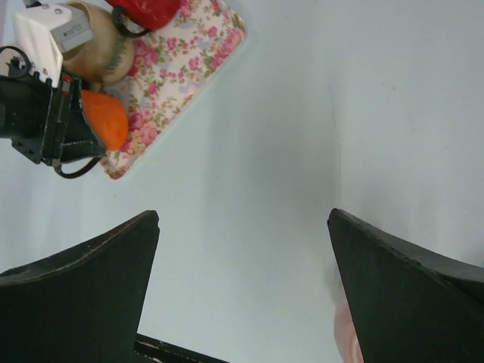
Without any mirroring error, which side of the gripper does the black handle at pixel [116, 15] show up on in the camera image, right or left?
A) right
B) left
B)
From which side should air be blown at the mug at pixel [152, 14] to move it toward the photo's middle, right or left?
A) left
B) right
A)
